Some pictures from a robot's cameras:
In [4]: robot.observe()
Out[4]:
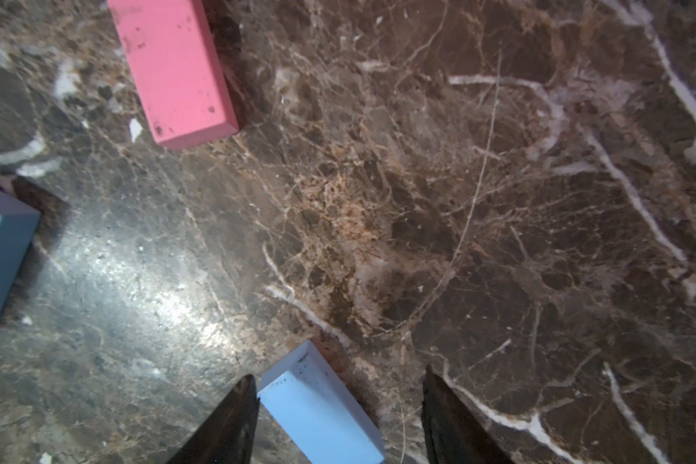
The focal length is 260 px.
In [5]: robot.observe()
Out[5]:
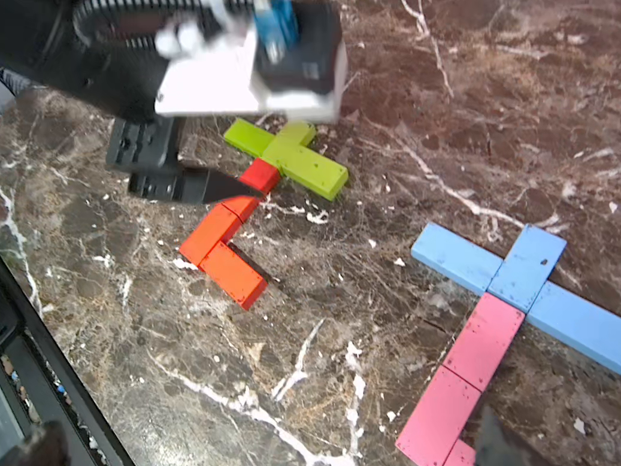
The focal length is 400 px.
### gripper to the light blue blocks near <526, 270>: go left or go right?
right

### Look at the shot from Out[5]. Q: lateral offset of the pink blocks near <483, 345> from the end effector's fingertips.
right 14.9 centimetres

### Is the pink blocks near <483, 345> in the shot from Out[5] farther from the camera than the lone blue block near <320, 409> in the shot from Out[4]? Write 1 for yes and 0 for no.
1

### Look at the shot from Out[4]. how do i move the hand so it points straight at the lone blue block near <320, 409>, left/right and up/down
left 0.8 centimetres, then down 2.6 centimetres

